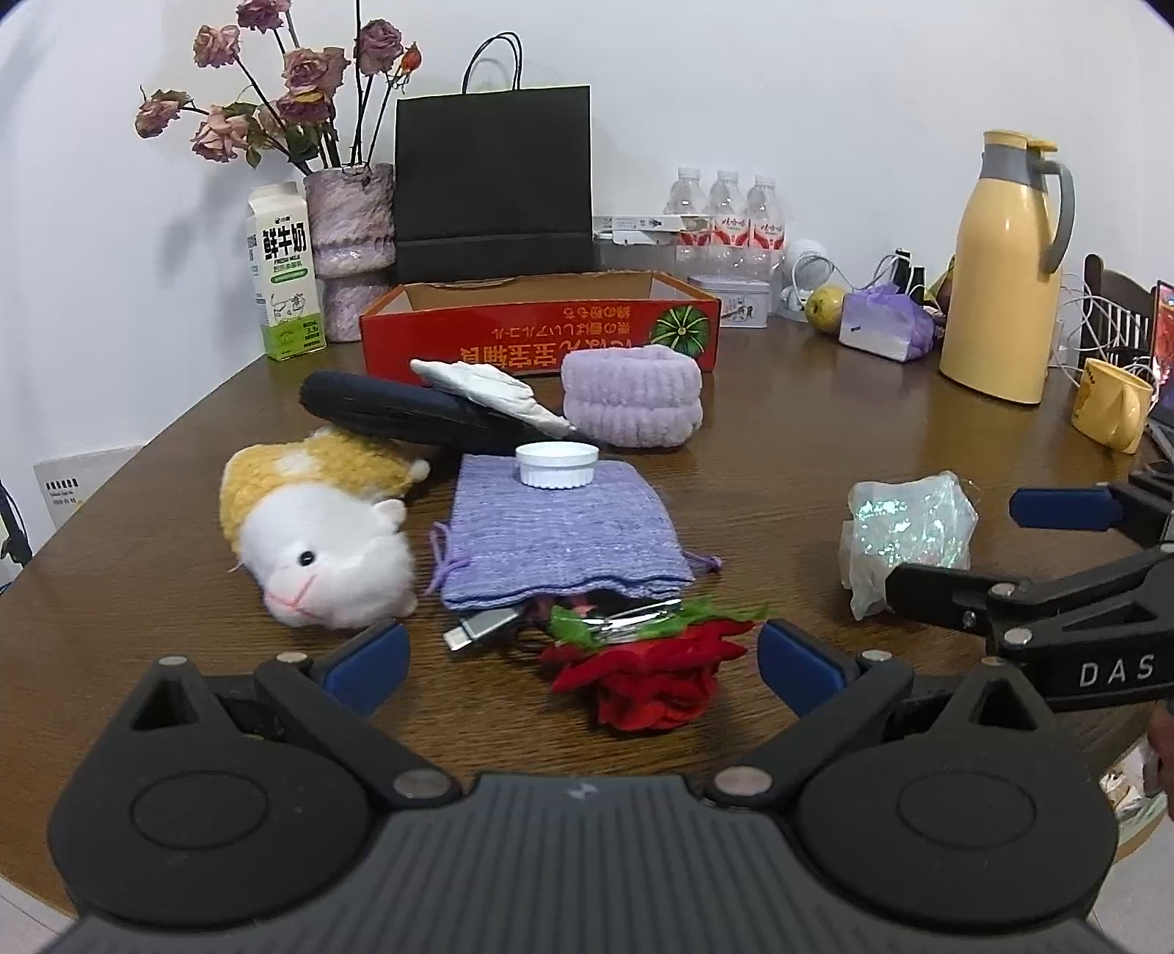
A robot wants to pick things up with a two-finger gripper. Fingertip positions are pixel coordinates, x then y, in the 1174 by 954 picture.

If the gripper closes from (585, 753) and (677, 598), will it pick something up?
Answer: No

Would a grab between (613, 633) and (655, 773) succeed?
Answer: Yes

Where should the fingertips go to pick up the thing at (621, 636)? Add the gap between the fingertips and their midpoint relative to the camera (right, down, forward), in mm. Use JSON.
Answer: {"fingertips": [[527, 719], [754, 659]], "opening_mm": 80, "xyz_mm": [21, 65, 168]}

